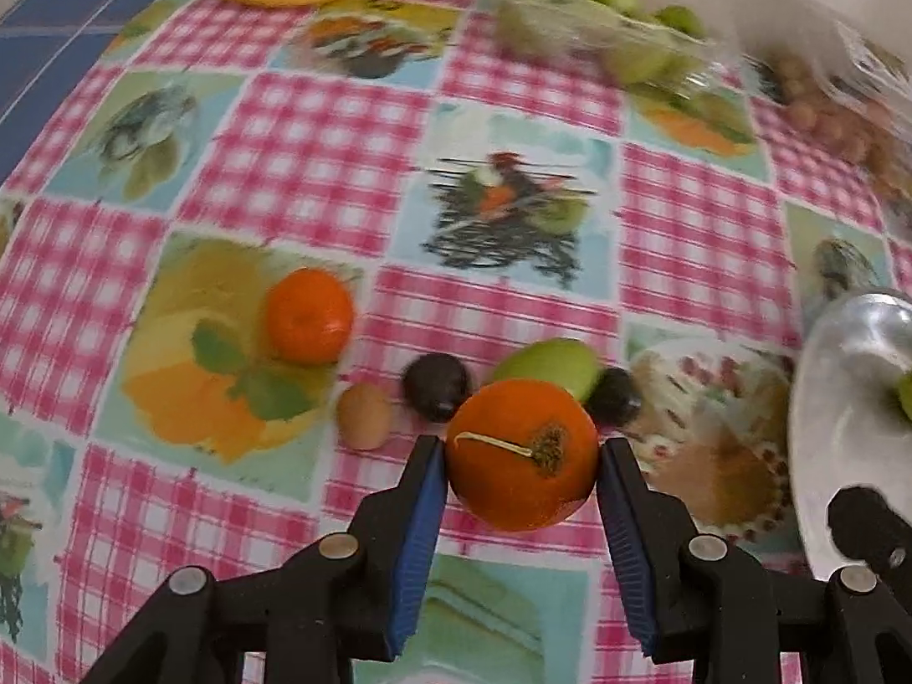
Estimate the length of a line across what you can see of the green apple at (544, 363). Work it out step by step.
True size ≈ 4.1 cm
Edges: (507, 357), (600, 374)
Apparent size = √((600 − 507)² + (374 − 357)²) = 95 px
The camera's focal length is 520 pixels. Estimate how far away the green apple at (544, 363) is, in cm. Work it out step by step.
Distance from the camera = focal length × true size ÷ apparent size = 520 × 4.1 ÷ 95 = 22.4 cm
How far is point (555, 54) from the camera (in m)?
0.328
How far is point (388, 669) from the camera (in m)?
0.169
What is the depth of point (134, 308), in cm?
21.0
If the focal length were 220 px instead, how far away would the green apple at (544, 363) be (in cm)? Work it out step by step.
Distance from the camera = focal length × true size ÷ apparent size = 220 × 4.1 ÷ 95 = 9.5 cm
